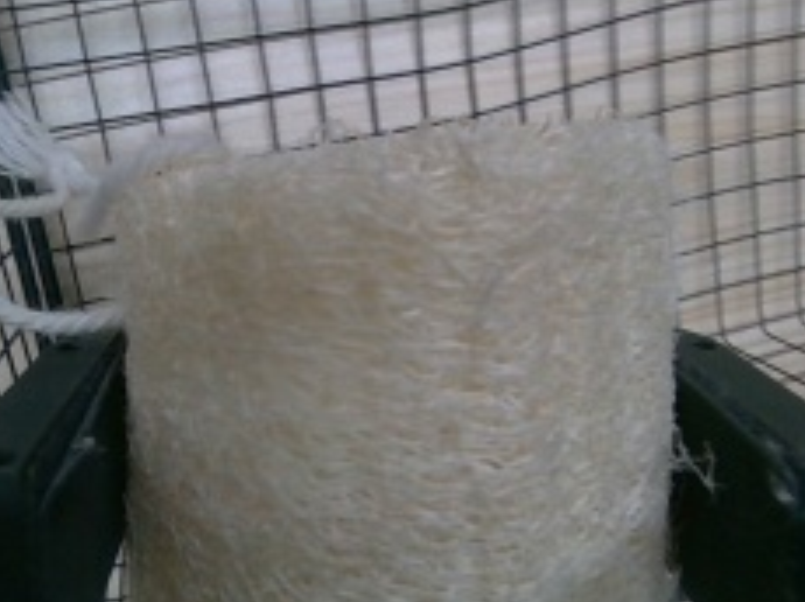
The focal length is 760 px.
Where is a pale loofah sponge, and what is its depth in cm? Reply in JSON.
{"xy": [400, 295], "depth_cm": 6.4}
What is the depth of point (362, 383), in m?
0.066
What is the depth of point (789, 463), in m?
0.068
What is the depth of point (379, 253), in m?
0.063
